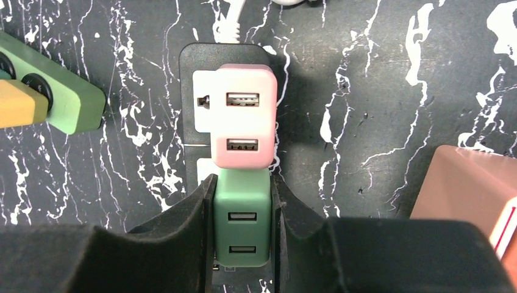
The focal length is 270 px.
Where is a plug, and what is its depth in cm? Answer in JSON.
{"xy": [242, 93], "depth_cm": 9.8}
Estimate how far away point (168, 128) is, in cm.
25.2
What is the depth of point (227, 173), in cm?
12.4
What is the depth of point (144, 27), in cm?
23.1
